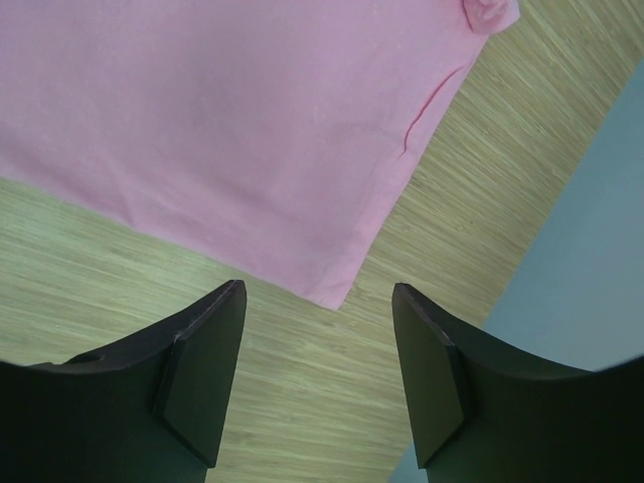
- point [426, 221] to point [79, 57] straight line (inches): 9.5
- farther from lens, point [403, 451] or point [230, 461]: point [403, 451]
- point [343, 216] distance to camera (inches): 10.8
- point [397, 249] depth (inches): 11.9
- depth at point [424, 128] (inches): 10.9
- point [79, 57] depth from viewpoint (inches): 7.6
